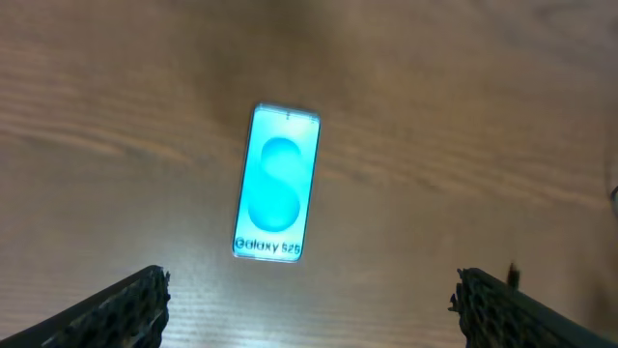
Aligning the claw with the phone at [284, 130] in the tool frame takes 2.7 cm left and 2.5 cm down.
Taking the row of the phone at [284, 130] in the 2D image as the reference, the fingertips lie below it.
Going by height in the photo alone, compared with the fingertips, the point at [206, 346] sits lower.
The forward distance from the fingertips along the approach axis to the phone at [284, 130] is 22.8 cm.
